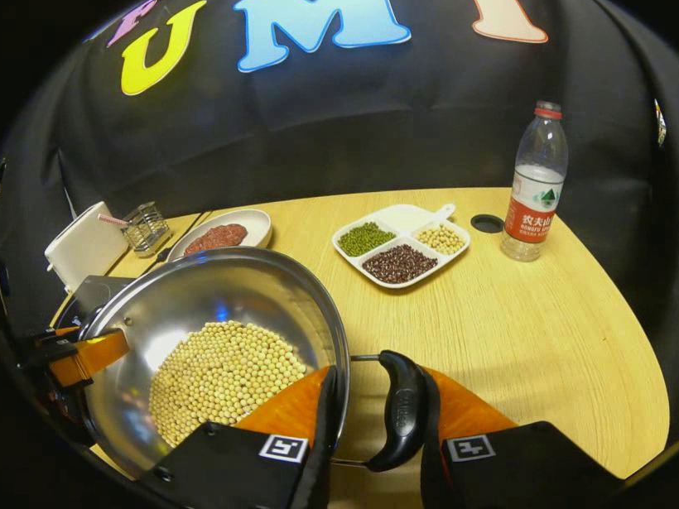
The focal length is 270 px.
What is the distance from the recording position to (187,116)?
494mm

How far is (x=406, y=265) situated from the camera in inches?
12.52

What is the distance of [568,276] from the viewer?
24.5cm

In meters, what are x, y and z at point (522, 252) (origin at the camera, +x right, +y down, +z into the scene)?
(0.233, -0.004, 0.284)

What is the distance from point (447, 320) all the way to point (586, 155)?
0.549 meters

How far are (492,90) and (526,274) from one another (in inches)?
16.34

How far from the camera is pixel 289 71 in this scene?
41.6 centimetres

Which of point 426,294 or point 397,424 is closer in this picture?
point 397,424

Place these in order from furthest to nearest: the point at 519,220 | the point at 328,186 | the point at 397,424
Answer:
the point at 328,186 → the point at 519,220 → the point at 397,424

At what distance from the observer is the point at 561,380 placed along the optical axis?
15.0cm

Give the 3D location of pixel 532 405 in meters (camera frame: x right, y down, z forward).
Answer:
(0.156, 0.146, 0.144)

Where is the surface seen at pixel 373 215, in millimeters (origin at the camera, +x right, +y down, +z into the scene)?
(54, -72, 429)

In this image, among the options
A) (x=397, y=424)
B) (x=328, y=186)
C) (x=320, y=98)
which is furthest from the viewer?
(x=328, y=186)

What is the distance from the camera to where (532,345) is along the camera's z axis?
7.59 inches

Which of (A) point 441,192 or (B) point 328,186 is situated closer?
(A) point 441,192

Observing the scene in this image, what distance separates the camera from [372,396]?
0.611 ft

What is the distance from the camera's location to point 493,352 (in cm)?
20.3

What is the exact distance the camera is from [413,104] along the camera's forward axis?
42.7 centimetres

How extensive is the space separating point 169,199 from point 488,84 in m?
0.878

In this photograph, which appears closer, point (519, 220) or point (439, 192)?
point (519, 220)

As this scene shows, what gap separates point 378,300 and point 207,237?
0.343 meters

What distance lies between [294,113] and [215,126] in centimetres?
20.2

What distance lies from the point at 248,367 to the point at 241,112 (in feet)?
1.845
